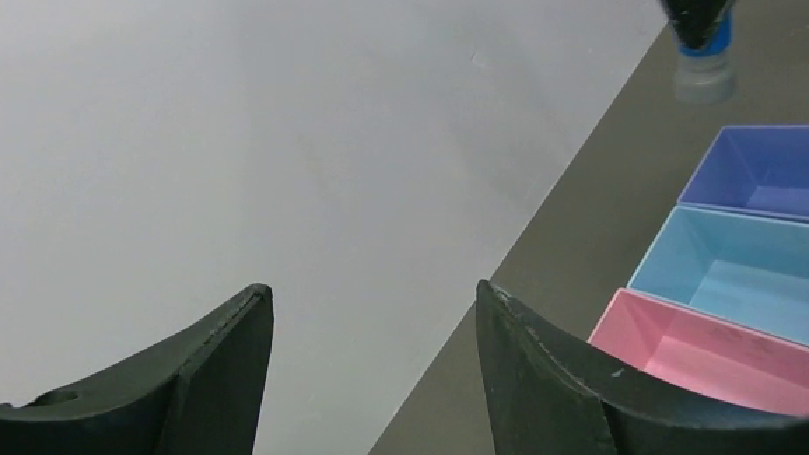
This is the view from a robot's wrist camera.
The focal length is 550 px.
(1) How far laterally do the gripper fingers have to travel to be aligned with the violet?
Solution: My estimate is 0.293 m right.
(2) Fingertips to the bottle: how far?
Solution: 0.288 m away.
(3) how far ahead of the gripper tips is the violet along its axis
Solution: Around 0.223 m to go.
